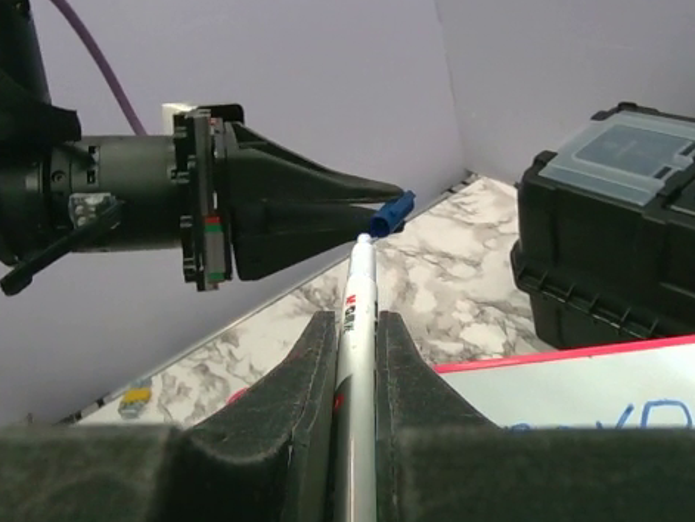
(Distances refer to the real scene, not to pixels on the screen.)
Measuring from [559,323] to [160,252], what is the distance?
0.499m

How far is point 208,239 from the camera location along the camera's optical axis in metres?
0.259

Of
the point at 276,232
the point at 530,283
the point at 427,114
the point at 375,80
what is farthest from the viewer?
the point at 427,114

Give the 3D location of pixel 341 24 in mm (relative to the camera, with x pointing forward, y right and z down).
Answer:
(771, -8, -318)

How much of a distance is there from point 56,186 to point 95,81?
0.444m

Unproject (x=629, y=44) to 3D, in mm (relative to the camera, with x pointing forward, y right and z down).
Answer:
(607, 309, -237)

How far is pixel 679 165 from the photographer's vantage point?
1.536ft

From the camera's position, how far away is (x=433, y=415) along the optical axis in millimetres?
81

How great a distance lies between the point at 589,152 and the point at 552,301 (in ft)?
0.467

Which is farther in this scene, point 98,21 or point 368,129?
point 368,129

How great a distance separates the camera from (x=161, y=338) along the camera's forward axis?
2.663 feet

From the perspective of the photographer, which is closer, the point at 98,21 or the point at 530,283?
the point at 530,283

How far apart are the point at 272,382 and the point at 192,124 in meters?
0.176

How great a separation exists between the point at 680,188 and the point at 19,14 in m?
0.452

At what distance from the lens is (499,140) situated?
878mm

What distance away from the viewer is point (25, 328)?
71.4cm

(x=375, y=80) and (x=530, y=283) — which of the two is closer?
(x=530, y=283)

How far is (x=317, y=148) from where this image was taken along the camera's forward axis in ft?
2.705

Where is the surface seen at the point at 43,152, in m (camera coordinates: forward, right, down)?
(0.264, -0.135, -0.048)

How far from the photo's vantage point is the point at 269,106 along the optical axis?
2.495ft

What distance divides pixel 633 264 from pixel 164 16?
55.7 centimetres

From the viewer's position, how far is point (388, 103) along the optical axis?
2.813 ft

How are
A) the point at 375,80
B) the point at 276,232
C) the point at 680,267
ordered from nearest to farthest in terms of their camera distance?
the point at 276,232, the point at 680,267, the point at 375,80
